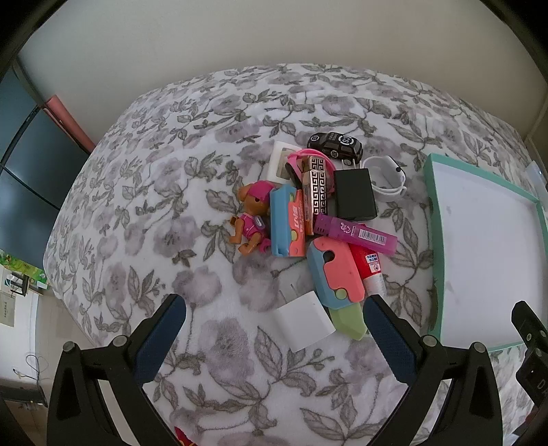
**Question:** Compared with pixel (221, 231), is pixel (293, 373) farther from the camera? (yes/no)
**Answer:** no

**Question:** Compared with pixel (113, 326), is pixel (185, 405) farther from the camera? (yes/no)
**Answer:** no

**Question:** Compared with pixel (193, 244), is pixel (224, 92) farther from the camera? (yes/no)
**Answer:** yes

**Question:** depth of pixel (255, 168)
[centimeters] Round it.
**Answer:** Pixel (255, 168) sits 27 centimetres from the camera.

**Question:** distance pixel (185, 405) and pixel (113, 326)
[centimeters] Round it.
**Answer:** The straight-line distance between pixel (185, 405) and pixel (113, 326) is 16 centimetres.

